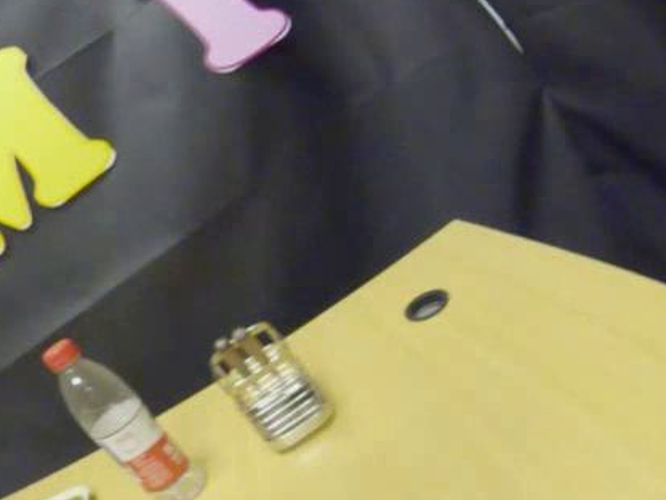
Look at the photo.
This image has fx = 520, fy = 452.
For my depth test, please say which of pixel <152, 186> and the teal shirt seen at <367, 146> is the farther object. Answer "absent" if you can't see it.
absent
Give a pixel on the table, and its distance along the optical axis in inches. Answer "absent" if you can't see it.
<532, 396>, 15.2 in
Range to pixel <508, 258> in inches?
24.0 in.
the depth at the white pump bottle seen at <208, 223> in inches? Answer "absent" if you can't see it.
absent
